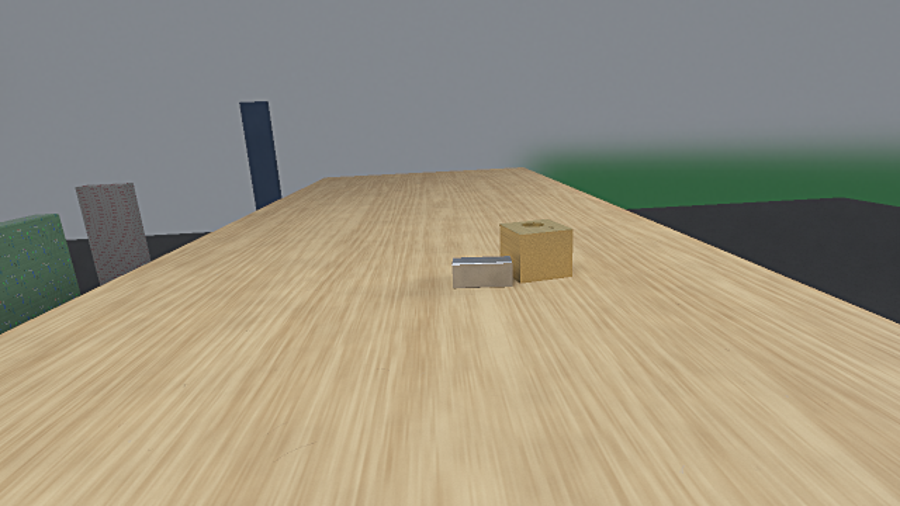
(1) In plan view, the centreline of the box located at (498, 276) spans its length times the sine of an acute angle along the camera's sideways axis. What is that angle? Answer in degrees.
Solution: 87
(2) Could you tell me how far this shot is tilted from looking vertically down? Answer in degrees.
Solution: 75
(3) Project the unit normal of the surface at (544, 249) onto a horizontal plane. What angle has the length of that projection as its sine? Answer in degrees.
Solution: 90
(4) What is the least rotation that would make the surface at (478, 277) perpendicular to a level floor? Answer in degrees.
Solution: 0
